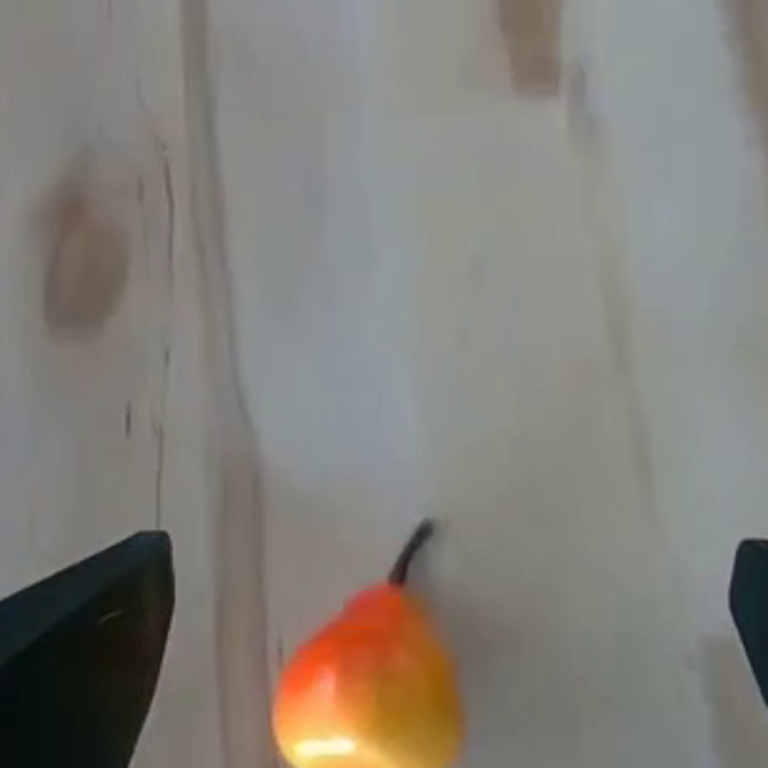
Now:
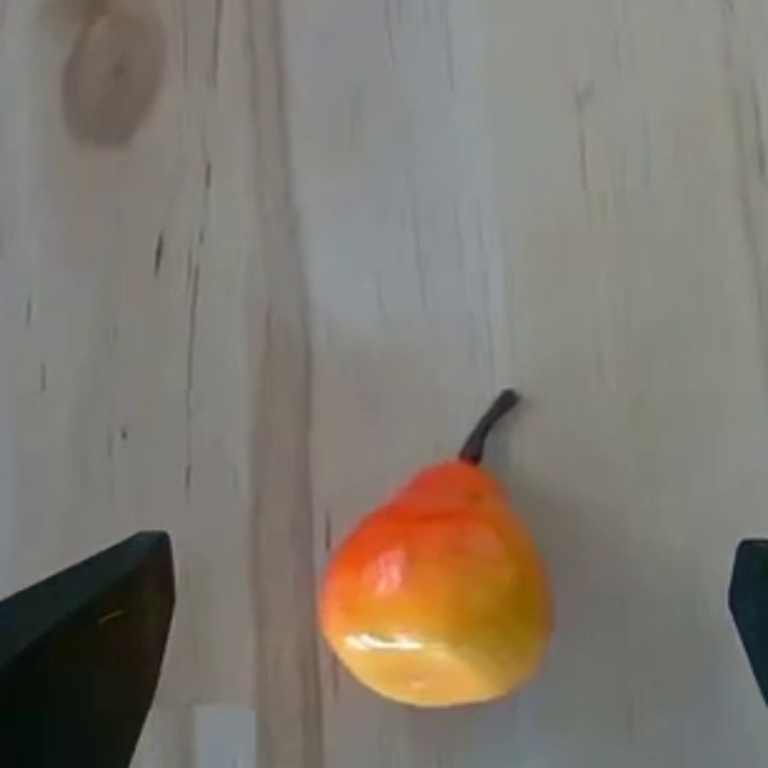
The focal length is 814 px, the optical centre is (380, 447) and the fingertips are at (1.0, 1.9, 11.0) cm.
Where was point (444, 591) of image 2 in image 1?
[373, 697]
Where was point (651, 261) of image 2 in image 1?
[540, 402]
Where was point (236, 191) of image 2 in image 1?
[191, 366]
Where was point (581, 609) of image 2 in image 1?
[496, 707]
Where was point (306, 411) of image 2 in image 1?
[258, 550]
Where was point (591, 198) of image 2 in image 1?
[487, 352]
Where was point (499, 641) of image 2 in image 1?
[420, 739]
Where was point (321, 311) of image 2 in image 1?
[268, 463]
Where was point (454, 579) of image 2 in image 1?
[382, 687]
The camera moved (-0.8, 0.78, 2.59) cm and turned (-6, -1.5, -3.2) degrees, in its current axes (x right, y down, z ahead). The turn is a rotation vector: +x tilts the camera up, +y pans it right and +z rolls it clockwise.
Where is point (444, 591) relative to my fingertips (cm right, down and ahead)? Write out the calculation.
In image 1: (373, 697)
Lens distortion: small
Corrected for the turn = (373, 697) rotated by (6, 1.5, 3.2) degrees = (383, 606)
Shift in x = 383 - 444 = -61 px
Pixels from centre = 383 - 380 = 3 px
Depth = (focal length · move right - pixels from centre · move ahead) / shift = (814 · (-0.8) - 3 · 2.59) / (-61) = (-651.2 - 7.77) / (-61) = -658.97 / (-61) = 10.8 cm
Right of the camera = (x - centre x) · depth / focal length = (444 - 380) · 10.8 / 814 = 0.8 cm
Down from the camera = (y - centre y) · depth / focal length = (591 - 447) · 10.8 / 814 = 1.9 cm
Offset = (right, down, depth) - fingertips = (0.8, 1.9, 10.8) - (1.0, 1.9, 11.0) = (-0.2, 0.0, -0.2) cm
Would closing now pinch that exact spot? yes
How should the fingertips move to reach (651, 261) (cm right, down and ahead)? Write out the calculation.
In image 1: (540, 402)
Lens distortion: small
Corrected for the turn = (540, 402) rotated by (6, 1.5, 3.2) degrees = (569, 325)
Shift in x = 569 - 651 = -82 px
Pixels from centre = 569 - 380 = 189 px
Depth = (focal length · move right - pixels from centre · move ahead) / shift = (814 · (-0.8) - 189 · 2.59) / (-82) = (-651.2 - 489.51) / (-82) = -1140.71 / (-82) = 13.9 cm
Right of the camera = (x - centre x) · depth / focal length = (651 - 380) · 13.9 / 814 = 4.6 cm
Down from the camera = (y - centre y) · depth / focal length = (261 - 447) · 13.9 / 814 = -3.2 cm
Offset = (right, down, depth) - fingertips = (4.6, -3.2, 13.9) - (1.0, 1.9, 11.0) = (3.6, -5.1, 2.9) cm
Would closing now pinch that exact spot? no
